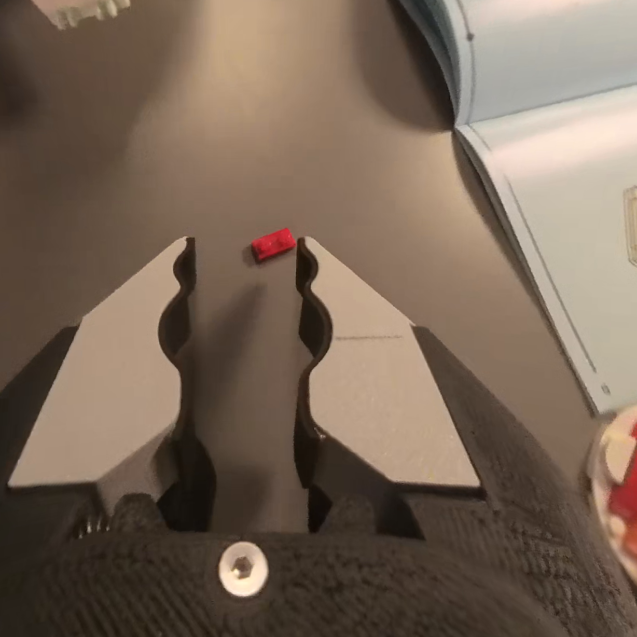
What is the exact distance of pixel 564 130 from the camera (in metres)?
0.197

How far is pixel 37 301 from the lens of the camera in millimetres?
142

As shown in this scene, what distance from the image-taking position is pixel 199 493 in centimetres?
14.2

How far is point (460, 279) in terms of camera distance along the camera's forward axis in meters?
0.177

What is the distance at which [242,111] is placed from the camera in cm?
17.4

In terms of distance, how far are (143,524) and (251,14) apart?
21.7cm

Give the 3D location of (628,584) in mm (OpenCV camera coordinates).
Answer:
(96, 84, 164)

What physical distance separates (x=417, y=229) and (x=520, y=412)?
0.077 metres

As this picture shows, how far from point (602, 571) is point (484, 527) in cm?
1.4

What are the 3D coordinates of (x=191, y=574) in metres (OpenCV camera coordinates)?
(-0.016, 0.030, 0.051)

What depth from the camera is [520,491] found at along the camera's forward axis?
0.071 m

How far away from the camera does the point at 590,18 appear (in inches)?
7.42

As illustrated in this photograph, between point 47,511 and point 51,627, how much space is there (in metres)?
0.017

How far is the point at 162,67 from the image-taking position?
171mm

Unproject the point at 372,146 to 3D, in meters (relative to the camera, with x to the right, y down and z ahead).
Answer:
(0.021, -0.076, 0.182)

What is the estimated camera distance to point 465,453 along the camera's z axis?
75mm

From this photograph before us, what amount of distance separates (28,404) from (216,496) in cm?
8.7
